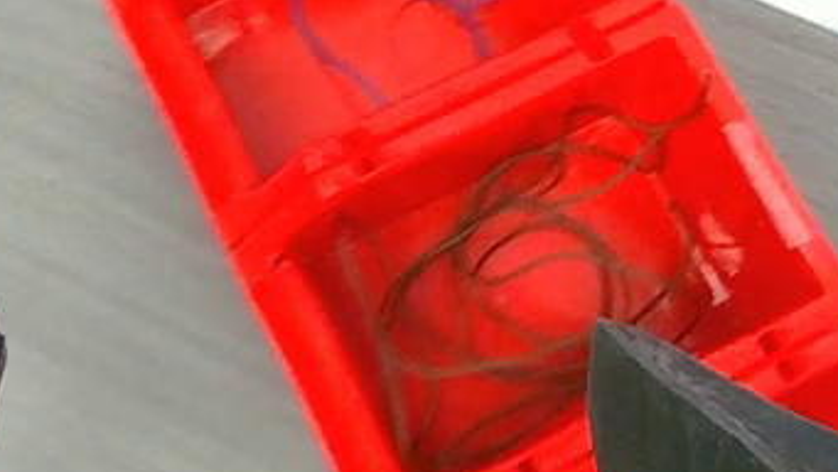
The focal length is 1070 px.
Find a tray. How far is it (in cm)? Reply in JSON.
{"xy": [178, 77], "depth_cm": 41.0}
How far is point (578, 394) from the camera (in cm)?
41.4
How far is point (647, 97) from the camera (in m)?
0.393
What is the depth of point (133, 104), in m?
0.451
